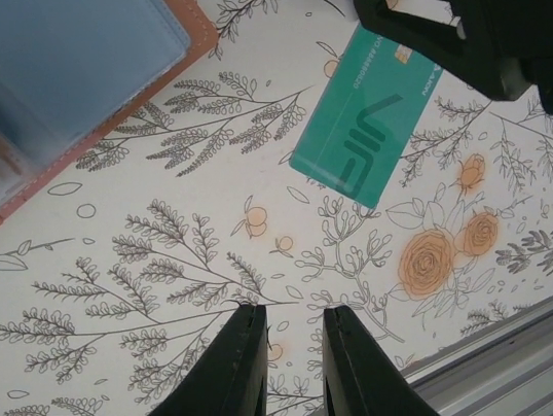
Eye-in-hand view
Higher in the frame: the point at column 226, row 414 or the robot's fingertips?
the robot's fingertips
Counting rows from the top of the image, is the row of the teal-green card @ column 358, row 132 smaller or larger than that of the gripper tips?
smaller
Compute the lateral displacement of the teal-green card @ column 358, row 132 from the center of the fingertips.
right: 29 millimetres
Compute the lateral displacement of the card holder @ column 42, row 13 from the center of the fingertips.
left: 82 millimetres
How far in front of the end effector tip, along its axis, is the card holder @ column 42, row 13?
76 millimetres
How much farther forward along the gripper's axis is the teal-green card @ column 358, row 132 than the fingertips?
126 millimetres
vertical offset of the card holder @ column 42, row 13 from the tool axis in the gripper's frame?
up: 56 millimetres
